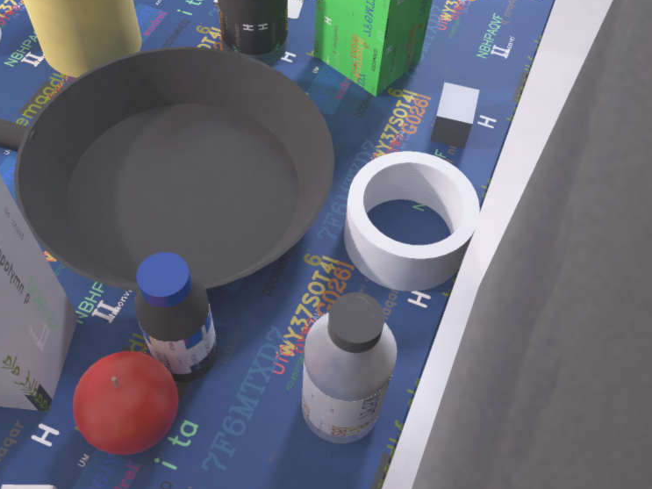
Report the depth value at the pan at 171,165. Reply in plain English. 589 millimetres.
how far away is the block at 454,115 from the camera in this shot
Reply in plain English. 597 millimetres, roughly.
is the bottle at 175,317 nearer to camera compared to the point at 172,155 yes
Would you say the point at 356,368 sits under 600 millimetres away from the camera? yes
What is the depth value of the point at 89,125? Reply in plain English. I'd say 594 millimetres.
